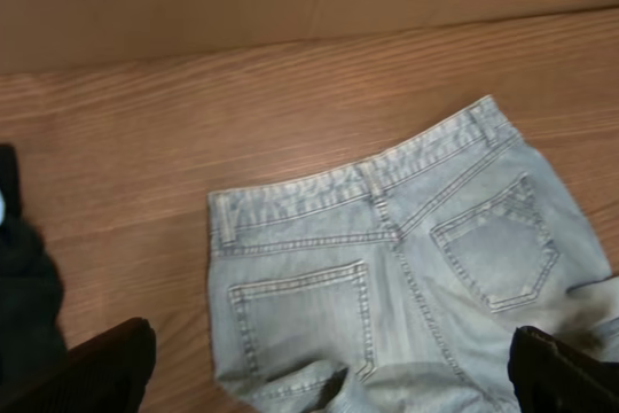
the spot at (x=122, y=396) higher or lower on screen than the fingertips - Lower.
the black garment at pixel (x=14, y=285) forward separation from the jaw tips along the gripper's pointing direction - 0.18 m.
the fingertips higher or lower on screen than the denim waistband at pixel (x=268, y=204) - Lower.
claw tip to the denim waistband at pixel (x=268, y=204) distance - 0.30 m.
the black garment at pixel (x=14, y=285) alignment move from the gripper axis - Left by 0.27 m, down by 0.12 m.
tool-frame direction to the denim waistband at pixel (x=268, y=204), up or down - Down.
